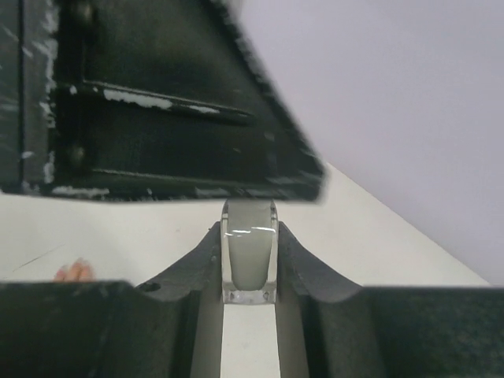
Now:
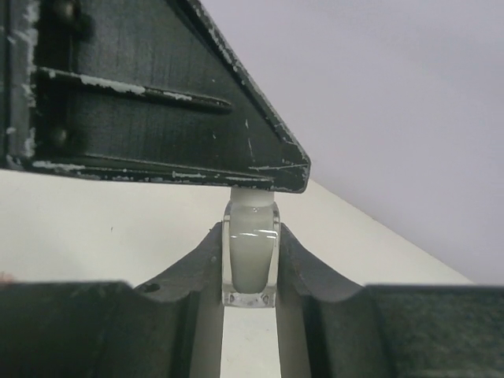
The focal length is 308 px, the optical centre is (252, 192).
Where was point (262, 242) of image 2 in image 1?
moved
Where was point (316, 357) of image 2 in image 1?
on the gripper
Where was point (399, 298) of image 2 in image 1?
on the gripper
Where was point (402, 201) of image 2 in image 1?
[494, 243]
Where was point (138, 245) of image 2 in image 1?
hidden
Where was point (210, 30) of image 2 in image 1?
moved
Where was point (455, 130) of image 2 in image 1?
out of view
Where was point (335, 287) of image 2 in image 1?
on the gripper
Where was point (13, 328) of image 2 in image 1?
on the gripper
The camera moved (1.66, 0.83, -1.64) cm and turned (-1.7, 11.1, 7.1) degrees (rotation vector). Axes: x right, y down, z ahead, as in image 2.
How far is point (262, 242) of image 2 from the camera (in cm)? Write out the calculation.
Match in image 1: it moved, so can't triangulate
Depth: about 11.2 cm
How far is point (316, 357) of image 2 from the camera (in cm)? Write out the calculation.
Match in image 1: it moves with the camera, so can't triangulate
Depth: about 5.6 cm
